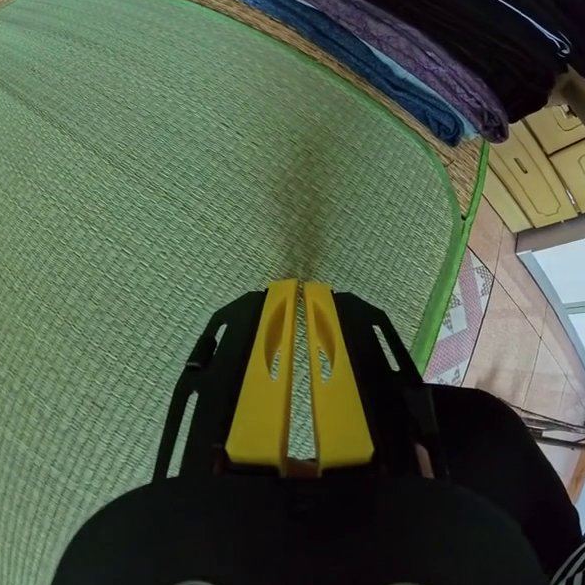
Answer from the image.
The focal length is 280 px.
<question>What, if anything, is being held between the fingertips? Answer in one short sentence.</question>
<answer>Nothing is being held between the fingertips.</answer>
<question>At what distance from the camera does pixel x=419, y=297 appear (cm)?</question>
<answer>32.1 cm</answer>
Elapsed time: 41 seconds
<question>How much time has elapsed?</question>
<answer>41 seconds</answer>
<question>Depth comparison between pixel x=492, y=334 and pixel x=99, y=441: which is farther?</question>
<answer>Pixel x=492, y=334</answer>
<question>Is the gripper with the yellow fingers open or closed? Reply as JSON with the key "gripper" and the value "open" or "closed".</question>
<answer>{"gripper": "closed"}</answer>
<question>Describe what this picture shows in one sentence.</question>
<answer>A gripper with two yellow fingers points down over a green woven mat, with folded fabric at the top and a tiled floor and light wooden cabinet on the right.</answer>
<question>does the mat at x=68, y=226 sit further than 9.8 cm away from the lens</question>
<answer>Yes</answer>
